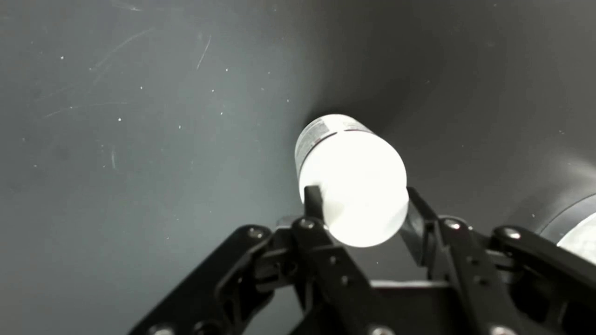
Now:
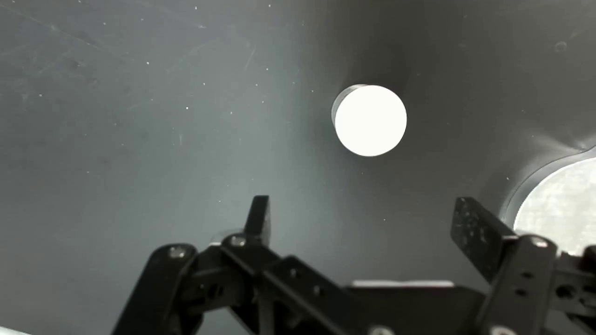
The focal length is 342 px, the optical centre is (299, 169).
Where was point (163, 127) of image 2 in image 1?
[90, 143]
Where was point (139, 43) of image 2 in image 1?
[50, 30]
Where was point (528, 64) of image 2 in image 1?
[571, 73]
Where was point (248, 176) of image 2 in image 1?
[205, 207]
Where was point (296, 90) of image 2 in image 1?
[267, 99]
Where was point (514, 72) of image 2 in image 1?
[552, 83]
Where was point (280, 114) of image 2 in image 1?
[245, 129]
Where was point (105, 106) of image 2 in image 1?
[9, 114]
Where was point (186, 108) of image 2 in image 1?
[119, 119]
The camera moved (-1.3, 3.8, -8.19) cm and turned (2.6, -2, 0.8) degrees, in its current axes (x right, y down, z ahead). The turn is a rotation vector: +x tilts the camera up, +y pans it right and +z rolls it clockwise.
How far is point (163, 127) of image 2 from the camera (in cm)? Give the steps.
In image 1: (90, 143)
Lens distortion: small
With the camera's turn undone = (90, 143) rotated by (-2.6, 2, -0.8) degrees = (106, 162)
Shift in x = 106 − 163 = -57 px
Pixels from centre = 106 − 299 = -193 px
Depth = (focal length × move right − pixels from centre × move ahead) ÷ shift = (342 × (-1.3) − (-193) × (-8.19)) ÷ (-57) = (-444.6 − 1580.67) ÷ (-57) = -2025.27 ÷ (-57) = 35.5 cm
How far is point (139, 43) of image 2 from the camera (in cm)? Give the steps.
In image 1: (50, 30)
Lens distortion: small
With the camera's turn undone = (50, 30) rotated by (-2.6, 2, -0.8) degrees = (70, 54)
Shift in x = 70 − 139 = -69 px
Pixels from centre = 70 − 299 = -229 px
Depth = (focal length × move right − pixels from centre × move ahead) ÷ shift = (342 × (-1.3) − (-229) × (-8.19)) ÷ (-69) = (-444.6 − 1875.51) ÷ (-69) = -2320.11 ÷ (-69) = 33.6 cm
